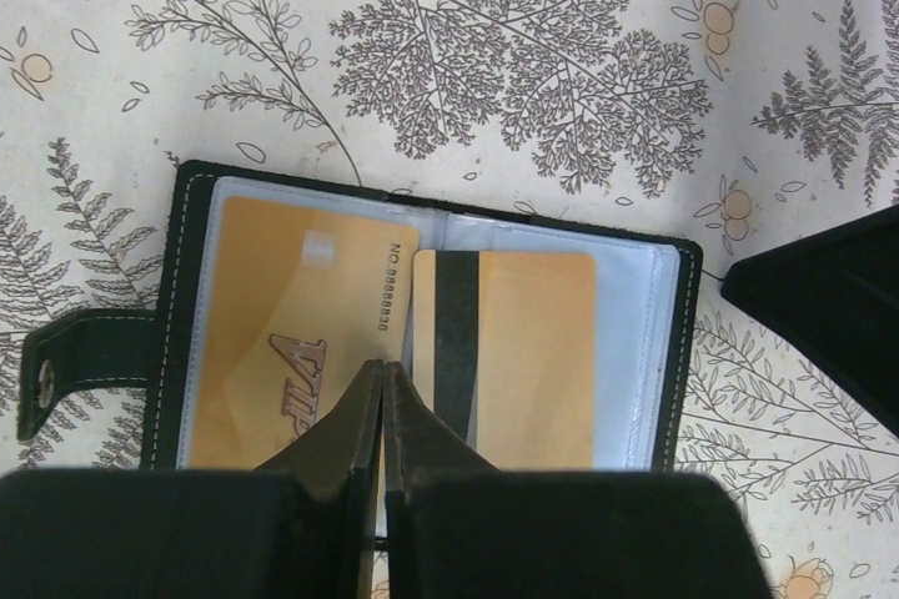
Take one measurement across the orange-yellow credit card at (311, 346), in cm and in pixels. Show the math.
True size ≈ 5.2 cm
Edge pixels: (205, 330), (398, 360)
Size in pixels = sqrt((398 - 205)^2 + (360 - 330)^2) = 195 px
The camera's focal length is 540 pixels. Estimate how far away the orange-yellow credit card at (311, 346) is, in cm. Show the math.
Depth = focal length * true size / size in pixels = 540 * 5.2 / 195 = 14.4 cm
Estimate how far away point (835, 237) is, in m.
0.135
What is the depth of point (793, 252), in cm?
14.7
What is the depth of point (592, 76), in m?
0.164
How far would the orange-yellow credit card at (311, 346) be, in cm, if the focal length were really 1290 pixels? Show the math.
Depth = focal length * true size / size in pixels = 1290 * 5.2 / 195 = 34.4 cm
